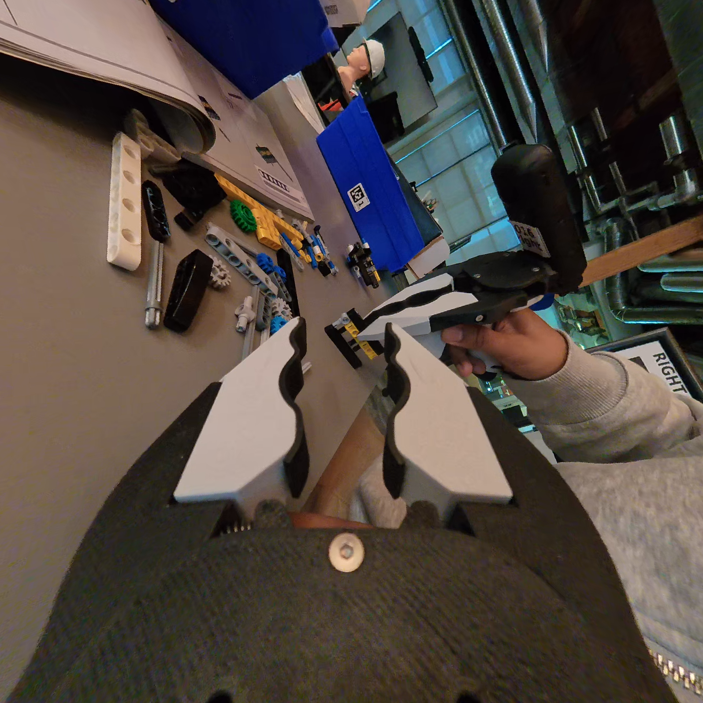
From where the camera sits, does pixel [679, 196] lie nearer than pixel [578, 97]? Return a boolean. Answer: true
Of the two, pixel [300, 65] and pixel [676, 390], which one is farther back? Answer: pixel [676, 390]
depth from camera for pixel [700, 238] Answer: 220.1 cm
